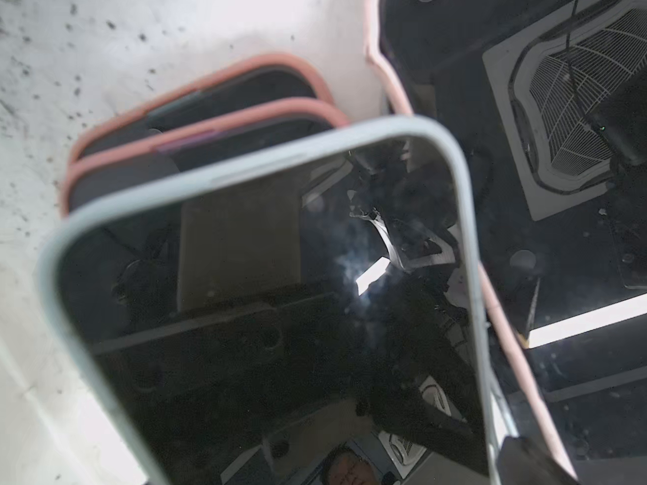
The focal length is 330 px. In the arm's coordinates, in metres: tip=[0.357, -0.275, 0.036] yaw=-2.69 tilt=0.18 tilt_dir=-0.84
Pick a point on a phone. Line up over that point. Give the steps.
Phone: pixel (267, 77)
Where the gripper would land: (351, 399)
Offset right in the picture ≈ -0.020 m
Offset up in the picture ≈ 0.091 m
Picture right, in the arm's axes = (cos(yaw), sin(yaw)) = (cos(-2.69), sin(-2.69)) = (-0.900, -0.436)
Picture up, in the arm's axes = (-sin(yaw), cos(yaw)) = (0.436, -0.900)
Move = offset right · picture right + offset up · picture up = -0.020 · (-0.900, -0.436) + 0.091 · (0.436, -0.900) = (0.058, -0.073) m
Target = tip + move = (0.357, -0.275) + (0.058, -0.073) = (0.415, -0.348) m
Distance to move = √(0.058² + (-0.073)²) = 0.093 m
Lined up to begin with (within 0.02 m)? 0.093 ≥ 0.02, so no
